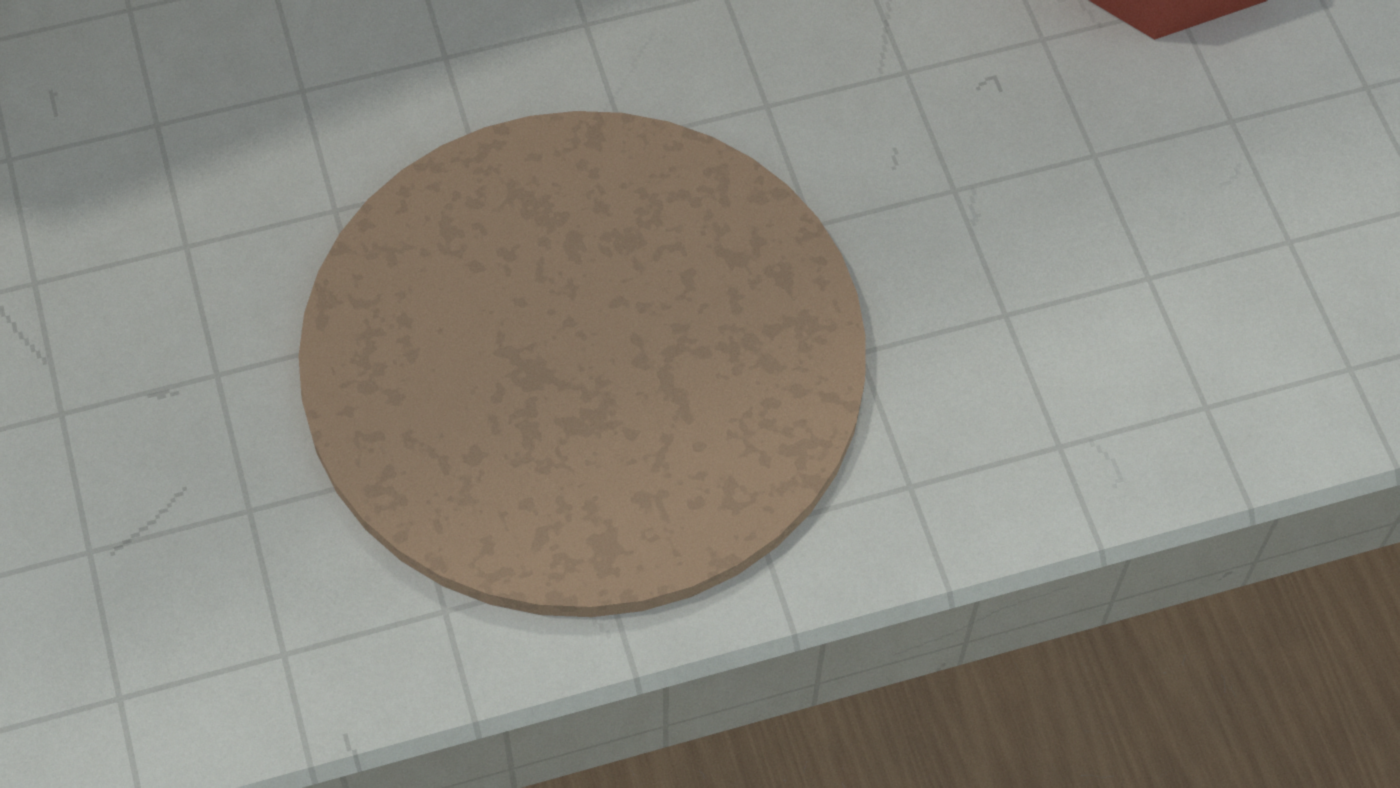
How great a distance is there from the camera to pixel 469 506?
0.386 metres

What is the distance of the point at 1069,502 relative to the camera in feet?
1.287

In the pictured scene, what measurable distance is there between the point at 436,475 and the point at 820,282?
7.0 centimetres

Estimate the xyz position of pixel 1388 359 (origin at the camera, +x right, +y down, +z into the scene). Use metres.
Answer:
(0.111, -0.006, 0.405)

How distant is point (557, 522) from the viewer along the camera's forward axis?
38.5 cm

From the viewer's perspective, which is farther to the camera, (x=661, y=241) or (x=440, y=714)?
(x=661, y=241)

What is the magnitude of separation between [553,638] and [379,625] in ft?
0.087

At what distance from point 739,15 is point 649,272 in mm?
56

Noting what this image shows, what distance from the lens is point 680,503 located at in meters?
0.387

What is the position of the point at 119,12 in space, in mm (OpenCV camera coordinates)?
(-100, -66, 434)

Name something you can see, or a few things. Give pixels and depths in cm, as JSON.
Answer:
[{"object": "coaster", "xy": [582, 363], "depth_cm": 39.8}]

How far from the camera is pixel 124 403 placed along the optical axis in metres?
0.398

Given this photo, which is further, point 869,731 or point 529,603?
point 869,731

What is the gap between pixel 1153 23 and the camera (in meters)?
0.431

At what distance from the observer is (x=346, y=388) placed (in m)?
0.395

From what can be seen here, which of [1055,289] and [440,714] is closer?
[440,714]

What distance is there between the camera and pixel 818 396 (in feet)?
1.299

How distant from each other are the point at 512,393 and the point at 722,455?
1.36 inches
